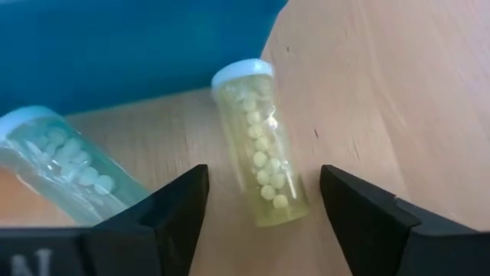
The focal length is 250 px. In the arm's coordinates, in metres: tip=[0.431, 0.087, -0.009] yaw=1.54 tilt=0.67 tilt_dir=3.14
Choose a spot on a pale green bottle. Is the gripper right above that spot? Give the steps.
Pale green bottle: pixel (260, 153)
Going straight down, the gripper lands at: (268, 181)
Offset right in the image ≈ -0.003 m
Offset up in the image ≈ 0.011 m
Image right, in the arm's axes = (cos(yaw), sin(yaw)) = (cos(1.54), sin(1.54)) = (0.031, 1.000)
Image up, in the arm's axes = (-sin(yaw), cos(yaw)) = (-1.000, 0.031)
Move = offset right · image right + offset up · image up = -0.003 · (0.031, 1.000) + 0.011 · (-1.000, 0.031) = (-0.011, -0.003) m
New position = tip + move = (0.431, 0.087) + (-0.011, -0.003) = (0.420, 0.084) m
Length of the move = √((-0.011)² + (-0.003)²) = 0.011 m
Lined up (within 0.02 m)? 0.011 < 0.02, so yes
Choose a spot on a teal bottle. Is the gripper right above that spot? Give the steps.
Teal bottle: pixel (66, 165)
Going straight down, the gripper lands at: (268, 181)
Offset right in the image ≈ -0.074 m
Offset up in the image ≈ 0.002 m
Image right, in the arm's axes = (cos(yaw), sin(yaw)) = (cos(1.54), sin(1.54)) = (0.031, 1.000)
Image up, in the arm's axes = (-sin(yaw), cos(yaw)) = (-1.000, 0.031)
Move = offset right · image right + offset up · image up = -0.074 · (0.031, 1.000) + 0.002 · (-1.000, 0.031) = (-0.004, -0.074) m
New position = tip + move = (0.431, 0.087) + (-0.004, -0.074) = (0.427, 0.013) m
Length of the move = √((-0.004)² + (-0.074)²) = 0.074 m
Lined up (within 0.02 m)? 0.074 ≥ 0.02, so no
